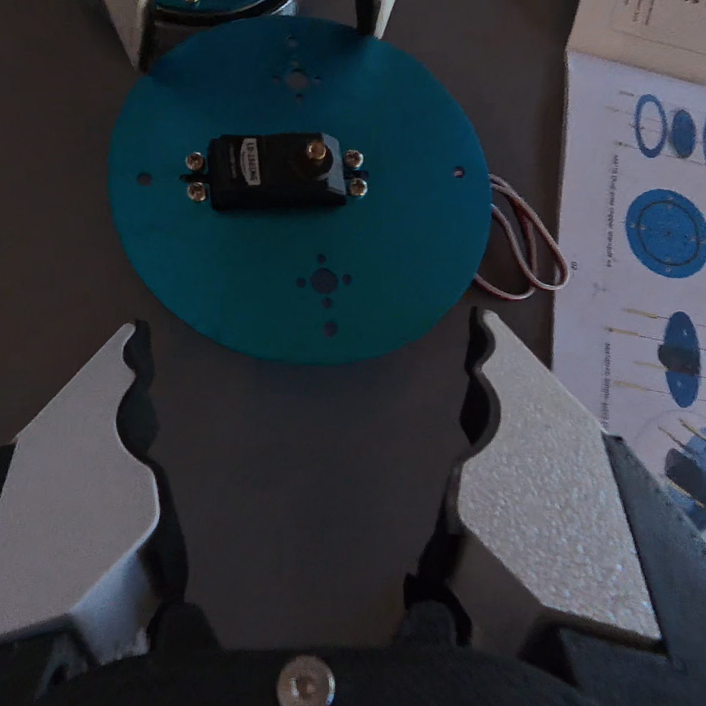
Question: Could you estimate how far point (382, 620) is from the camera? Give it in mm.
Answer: 158 millimetres

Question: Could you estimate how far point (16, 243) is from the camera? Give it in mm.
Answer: 155 millimetres

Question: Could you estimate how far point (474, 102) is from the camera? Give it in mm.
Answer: 208 millimetres

